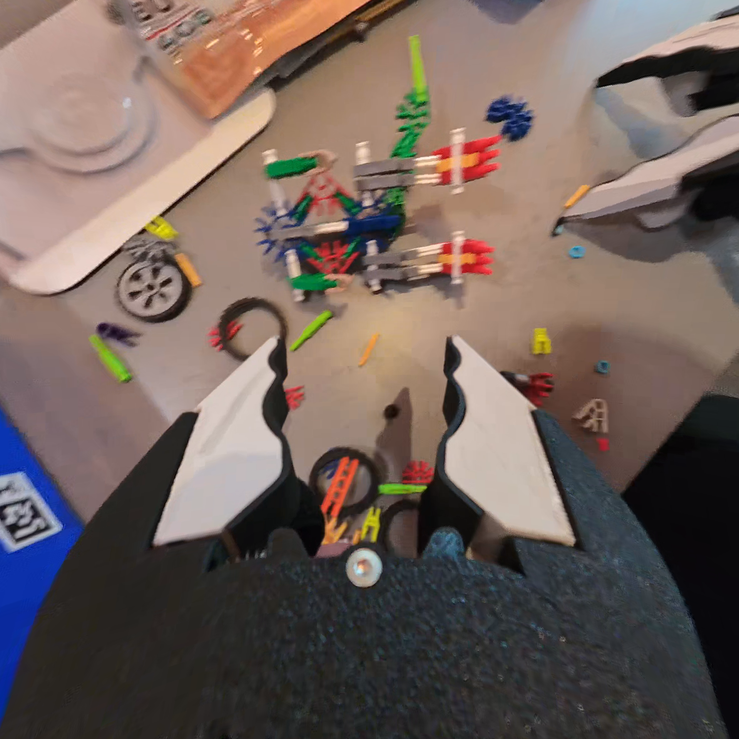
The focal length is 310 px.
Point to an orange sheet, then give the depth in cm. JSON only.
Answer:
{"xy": [272, 36], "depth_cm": 22.3}

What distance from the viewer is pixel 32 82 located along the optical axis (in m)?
0.219

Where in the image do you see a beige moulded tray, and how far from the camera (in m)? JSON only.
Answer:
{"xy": [132, 208], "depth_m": 0.216}

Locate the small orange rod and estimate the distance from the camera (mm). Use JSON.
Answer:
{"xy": [368, 349], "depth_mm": 216}

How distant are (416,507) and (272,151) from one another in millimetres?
234

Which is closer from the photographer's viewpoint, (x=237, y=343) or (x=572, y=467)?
(x=572, y=467)

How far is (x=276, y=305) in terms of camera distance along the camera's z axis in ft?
0.717

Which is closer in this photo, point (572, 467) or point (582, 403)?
point (572, 467)

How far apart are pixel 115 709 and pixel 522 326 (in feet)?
0.829

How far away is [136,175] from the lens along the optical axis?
0.219 meters

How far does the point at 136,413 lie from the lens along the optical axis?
201mm

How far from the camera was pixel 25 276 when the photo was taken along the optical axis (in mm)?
204

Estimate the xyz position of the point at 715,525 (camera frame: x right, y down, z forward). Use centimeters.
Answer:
(20.1, 9.0, 18.0)

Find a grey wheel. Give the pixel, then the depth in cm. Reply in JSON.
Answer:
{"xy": [154, 286], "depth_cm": 21.0}

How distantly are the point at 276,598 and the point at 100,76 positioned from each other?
34.3cm

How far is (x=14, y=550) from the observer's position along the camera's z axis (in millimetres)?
147

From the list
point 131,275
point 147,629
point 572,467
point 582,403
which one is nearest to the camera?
point 147,629

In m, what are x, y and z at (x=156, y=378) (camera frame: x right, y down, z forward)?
(-0.141, 0.006, 0.205)

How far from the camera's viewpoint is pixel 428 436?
21.5 cm

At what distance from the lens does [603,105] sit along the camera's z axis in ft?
0.861

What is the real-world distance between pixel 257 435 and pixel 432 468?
15.7 centimetres
